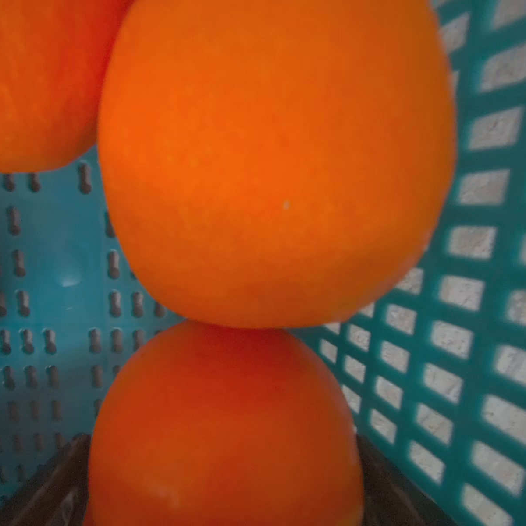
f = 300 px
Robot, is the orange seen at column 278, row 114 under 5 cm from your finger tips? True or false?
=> False.
